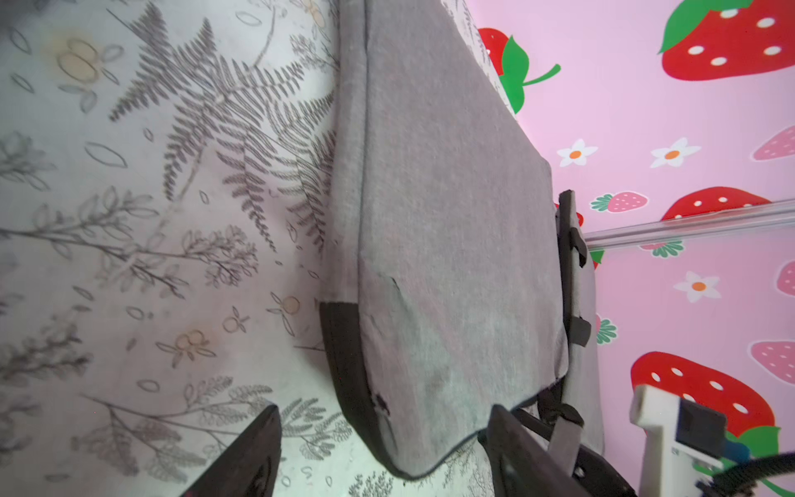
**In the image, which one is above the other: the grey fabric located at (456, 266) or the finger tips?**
The grey fabric located at (456, 266) appears above the finger tips in the image.

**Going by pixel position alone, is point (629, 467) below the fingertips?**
Yes.

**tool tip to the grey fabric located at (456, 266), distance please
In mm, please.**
Something like 108 mm.

